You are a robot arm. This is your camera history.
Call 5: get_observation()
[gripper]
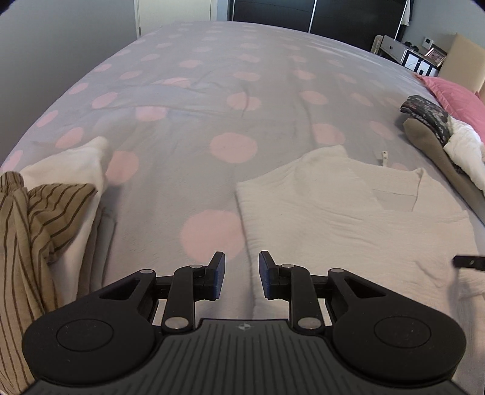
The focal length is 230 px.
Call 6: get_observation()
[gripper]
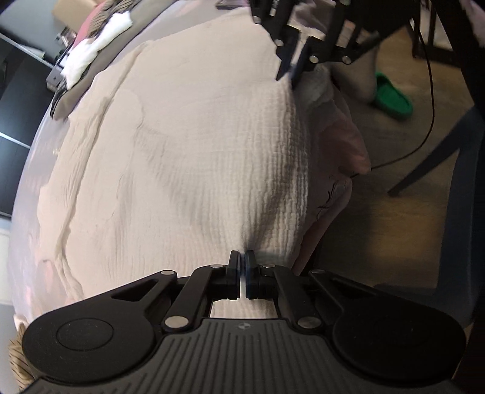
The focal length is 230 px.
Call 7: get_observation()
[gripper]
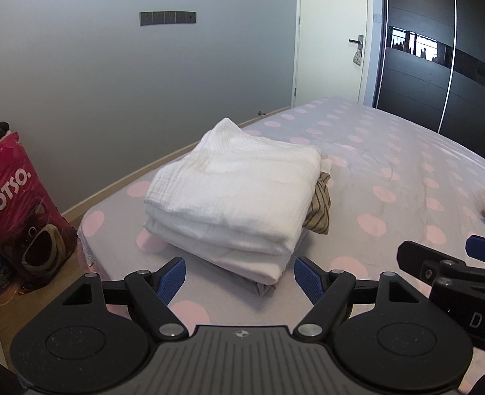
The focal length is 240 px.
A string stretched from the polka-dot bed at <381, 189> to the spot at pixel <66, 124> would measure 1.443 meters.
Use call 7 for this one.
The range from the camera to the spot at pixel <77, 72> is 0.884 meters.
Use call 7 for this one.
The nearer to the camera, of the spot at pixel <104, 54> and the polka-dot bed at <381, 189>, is the polka-dot bed at <381, 189>.
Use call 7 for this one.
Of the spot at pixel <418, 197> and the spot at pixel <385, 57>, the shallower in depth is the spot at pixel <418, 197>.
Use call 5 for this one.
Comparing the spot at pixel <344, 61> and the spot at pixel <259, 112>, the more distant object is the spot at pixel <344, 61>.
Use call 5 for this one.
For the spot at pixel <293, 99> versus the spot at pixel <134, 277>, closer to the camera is the spot at pixel <134, 277>.
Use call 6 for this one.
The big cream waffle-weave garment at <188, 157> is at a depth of 0.216 meters.
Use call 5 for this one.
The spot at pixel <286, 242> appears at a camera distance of 0.251 meters.
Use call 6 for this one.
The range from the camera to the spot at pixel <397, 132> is 0.574 meters.
